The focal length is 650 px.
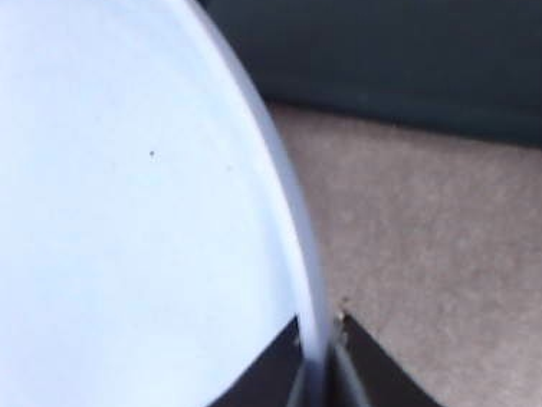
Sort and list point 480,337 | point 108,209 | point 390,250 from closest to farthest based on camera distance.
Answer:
point 108,209 → point 480,337 → point 390,250

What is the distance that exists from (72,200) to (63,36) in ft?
0.151

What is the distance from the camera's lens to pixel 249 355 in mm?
160

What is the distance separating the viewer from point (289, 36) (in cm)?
32.6

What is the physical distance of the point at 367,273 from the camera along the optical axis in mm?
290

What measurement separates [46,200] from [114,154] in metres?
0.034

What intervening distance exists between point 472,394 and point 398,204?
8.7cm

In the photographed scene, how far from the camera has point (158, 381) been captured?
0.184m

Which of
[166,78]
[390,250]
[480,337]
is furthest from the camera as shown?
[390,250]

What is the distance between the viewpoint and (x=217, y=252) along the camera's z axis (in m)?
0.162

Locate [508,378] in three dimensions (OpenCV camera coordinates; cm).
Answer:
(9.6, 7.1, 25.7)

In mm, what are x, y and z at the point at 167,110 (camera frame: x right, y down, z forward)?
(-25, -23, 162)

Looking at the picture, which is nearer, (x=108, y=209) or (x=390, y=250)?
(x=108, y=209)

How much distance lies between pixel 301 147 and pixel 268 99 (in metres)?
0.031

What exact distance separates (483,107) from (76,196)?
0.177 m

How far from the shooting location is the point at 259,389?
97 mm

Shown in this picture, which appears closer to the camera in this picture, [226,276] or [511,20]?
[226,276]

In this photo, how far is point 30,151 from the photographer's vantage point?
0.649 feet

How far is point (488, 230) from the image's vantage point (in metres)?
0.272

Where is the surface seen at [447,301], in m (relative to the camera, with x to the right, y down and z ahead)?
(0.076, 0.042, 0.273)

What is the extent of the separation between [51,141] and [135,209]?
0.036 meters

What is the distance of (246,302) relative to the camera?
0.521 ft

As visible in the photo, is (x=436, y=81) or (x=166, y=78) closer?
(x=166, y=78)
